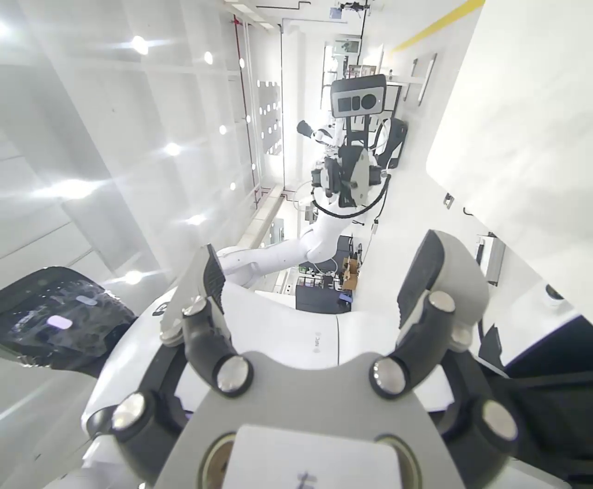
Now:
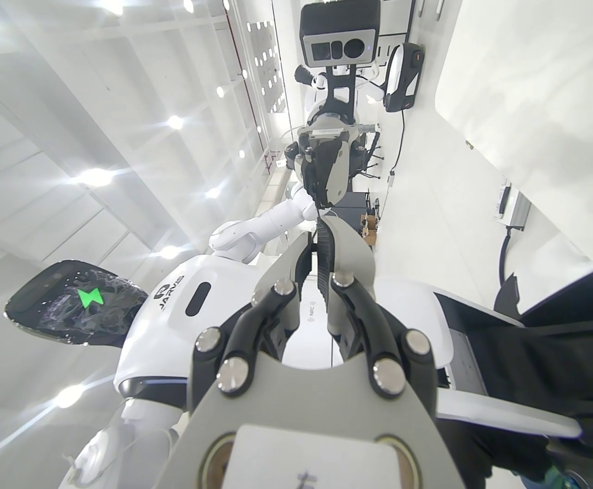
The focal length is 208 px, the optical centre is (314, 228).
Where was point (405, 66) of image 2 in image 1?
[391, 135]
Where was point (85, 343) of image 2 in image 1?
[48, 366]
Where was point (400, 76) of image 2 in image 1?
[387, 141]
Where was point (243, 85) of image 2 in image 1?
[245, 128]
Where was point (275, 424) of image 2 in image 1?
on the gripper
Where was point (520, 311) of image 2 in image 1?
[504, 362]
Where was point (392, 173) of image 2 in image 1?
[376, 221]
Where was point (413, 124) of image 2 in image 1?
[397, 182]
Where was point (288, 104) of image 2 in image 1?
[284, 149]
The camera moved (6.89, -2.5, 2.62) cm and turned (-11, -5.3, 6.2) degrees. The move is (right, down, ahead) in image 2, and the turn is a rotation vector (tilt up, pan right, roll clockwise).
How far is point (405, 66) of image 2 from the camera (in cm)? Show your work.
Same point in image 1: (391, 135)
Lens distortion: small
Without the rotation = (391, 135) rotated by (11, 5.3, -6.2) degrees = (410, 66)
Parallax in x = 410 - 405 = 5 px, too small to triangulate
Depth ≈ 238.3 cm
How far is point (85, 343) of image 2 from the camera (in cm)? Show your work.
Same point in image 1: (48, 366)
Lens distortion: small
Without the rotation = (48, 366) rotated by (11, 5.3, -6.2) degrees = (127, 326)
Parallax in x = 127 - 85 = 42 px
Pixels from centre = 127 - 314 = -187 px
Depth = (focal length * move right - pixels from centre * move ahead) / parallax = (208 * 6.89 - (-187) * 2.62) / 42 = (1433.12 - (-489.94)) / 42 = 1923.06 / 42 = 45.8 cm
